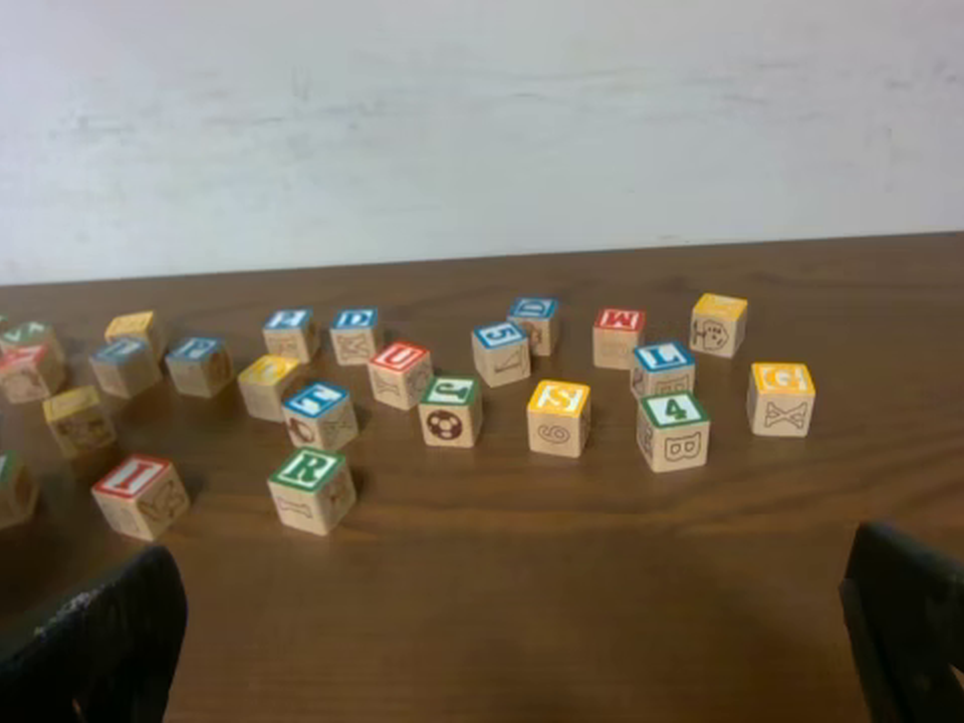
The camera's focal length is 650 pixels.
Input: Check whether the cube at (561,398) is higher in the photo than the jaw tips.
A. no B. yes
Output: B
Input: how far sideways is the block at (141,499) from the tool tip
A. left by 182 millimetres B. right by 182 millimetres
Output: A
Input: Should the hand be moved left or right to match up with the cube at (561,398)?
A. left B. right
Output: B
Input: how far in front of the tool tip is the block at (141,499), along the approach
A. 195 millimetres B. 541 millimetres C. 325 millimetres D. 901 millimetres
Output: A
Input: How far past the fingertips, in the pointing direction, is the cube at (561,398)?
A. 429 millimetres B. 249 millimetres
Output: B
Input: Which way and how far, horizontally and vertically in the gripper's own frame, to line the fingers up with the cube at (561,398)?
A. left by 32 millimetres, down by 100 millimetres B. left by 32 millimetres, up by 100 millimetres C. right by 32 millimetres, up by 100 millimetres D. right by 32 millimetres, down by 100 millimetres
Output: D
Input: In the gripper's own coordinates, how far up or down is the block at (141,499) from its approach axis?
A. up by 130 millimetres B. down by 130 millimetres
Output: B
